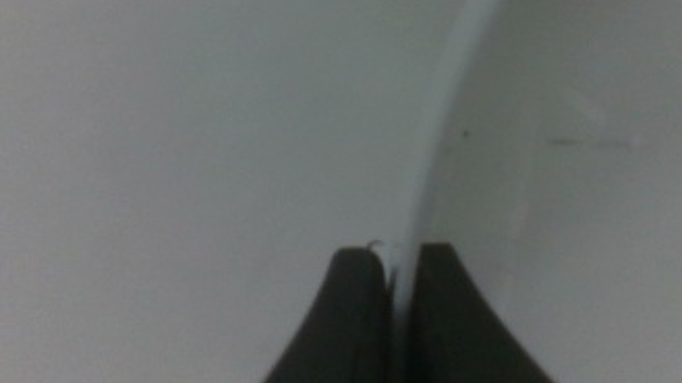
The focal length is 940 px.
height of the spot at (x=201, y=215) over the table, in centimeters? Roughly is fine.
0 cm
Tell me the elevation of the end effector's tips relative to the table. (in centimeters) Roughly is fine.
14 cm
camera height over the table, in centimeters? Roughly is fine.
26 cm
